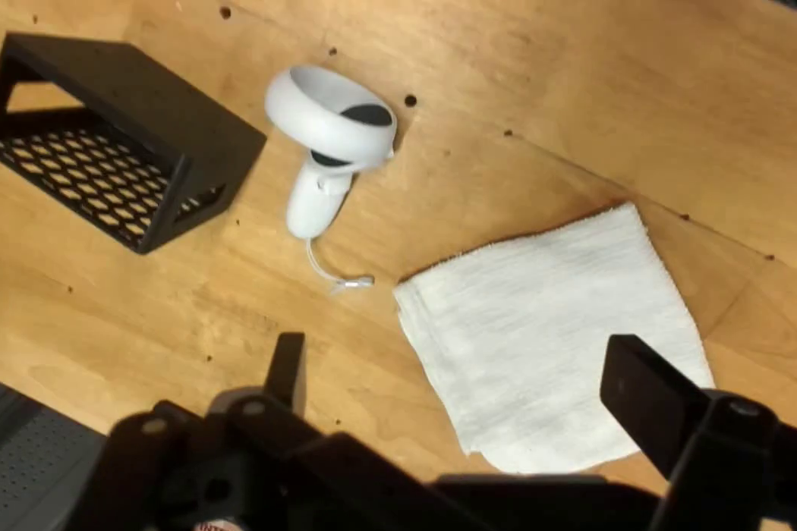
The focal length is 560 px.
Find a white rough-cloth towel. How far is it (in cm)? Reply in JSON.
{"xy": [516, 309], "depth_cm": 45.2}
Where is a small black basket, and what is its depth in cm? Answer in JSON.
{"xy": [131, 188], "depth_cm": 42.0}
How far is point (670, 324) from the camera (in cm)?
42.8
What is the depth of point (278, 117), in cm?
36.6
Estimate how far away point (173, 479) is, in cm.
10.0
